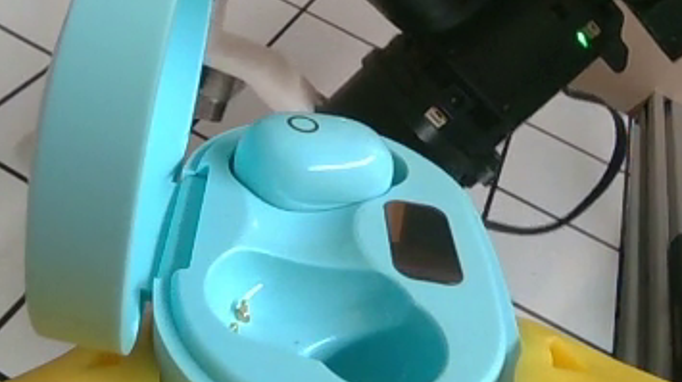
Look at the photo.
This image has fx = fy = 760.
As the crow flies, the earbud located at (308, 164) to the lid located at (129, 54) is 3.1 centimetres.
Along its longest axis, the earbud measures 2.0 centimetres.
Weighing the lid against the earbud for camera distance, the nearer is the lid.
